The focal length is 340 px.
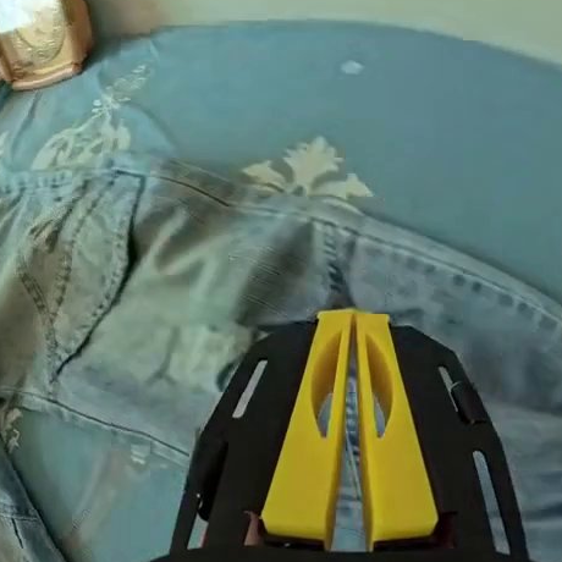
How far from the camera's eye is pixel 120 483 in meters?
0.21

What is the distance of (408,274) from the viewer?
222mm

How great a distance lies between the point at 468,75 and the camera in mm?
289

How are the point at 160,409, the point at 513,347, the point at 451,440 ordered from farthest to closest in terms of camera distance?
the point at 160,409
the point at 513,347
the point at 451,440

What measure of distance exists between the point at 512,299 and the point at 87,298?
33.7cm

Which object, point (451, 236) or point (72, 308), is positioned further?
point (72, 308)

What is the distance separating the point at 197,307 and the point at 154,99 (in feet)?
0.99

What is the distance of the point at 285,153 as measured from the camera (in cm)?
29.4

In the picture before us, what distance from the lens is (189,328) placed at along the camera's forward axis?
249mm

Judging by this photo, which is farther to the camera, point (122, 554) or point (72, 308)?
point (72, 308)

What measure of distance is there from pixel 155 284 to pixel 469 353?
240 mm

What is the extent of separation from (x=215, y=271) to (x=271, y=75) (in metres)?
0.25

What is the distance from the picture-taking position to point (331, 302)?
0.23m

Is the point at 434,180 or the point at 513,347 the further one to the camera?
the point at 434,180

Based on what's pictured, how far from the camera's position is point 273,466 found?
6.6 cm

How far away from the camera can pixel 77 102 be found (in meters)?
0.47

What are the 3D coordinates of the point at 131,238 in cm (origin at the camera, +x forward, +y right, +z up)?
(28.2, -12.8, 3.7)

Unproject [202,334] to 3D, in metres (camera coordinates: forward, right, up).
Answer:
(0.243, -0.057, -0.037)

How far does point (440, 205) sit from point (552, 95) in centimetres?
21.7

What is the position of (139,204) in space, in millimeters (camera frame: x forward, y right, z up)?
(287, -123, 67)

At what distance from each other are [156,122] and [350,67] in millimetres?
220

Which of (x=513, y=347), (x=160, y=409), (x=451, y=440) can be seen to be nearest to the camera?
(x=451, y=440)

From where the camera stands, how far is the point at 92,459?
228 mm
